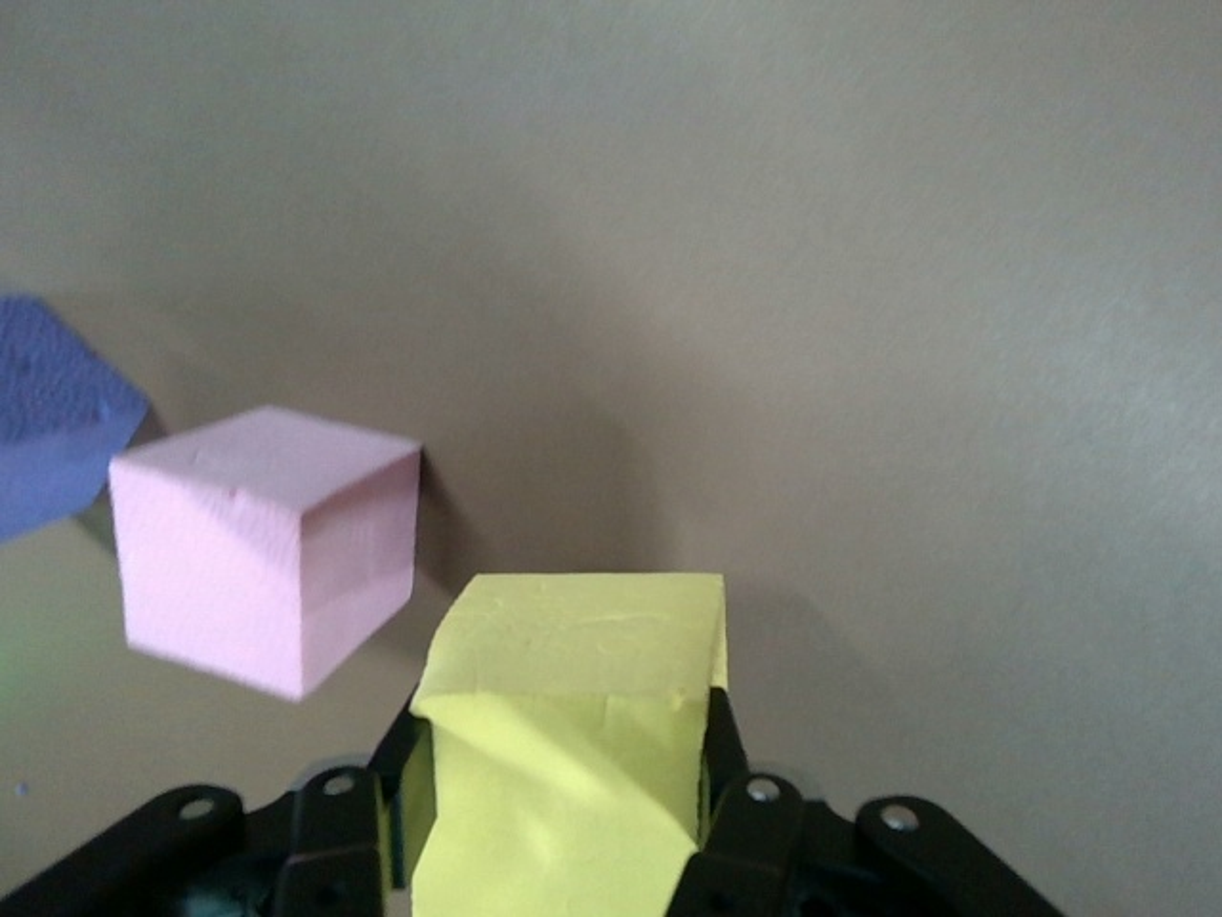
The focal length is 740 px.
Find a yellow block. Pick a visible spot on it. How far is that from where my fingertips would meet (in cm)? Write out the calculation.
Where the fingertips would meet: pixel (570, 746), depth ≈ 16.4 cm
Yellow block: pixel (562, 696), depth ≈ 13.4 cm
Ahead = object depth - fingertip depth = 13.4 - 16.4 = -3.0 cm
Right of the fingertips ≈ 0.0 cm
Down from the fingertips ≈ -2.1 cm
Total distance = √(ahead² + right² + down²) = √((-3.0)² + 0.0² + (-2.1)²) = 3.7 cm
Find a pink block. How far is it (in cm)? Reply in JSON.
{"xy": [264, 524], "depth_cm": 19.1}
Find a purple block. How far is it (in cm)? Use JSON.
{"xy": [69, 411], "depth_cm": 24.1}
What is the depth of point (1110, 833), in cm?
22.9
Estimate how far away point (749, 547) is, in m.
0.23
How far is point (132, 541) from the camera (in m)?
0.20
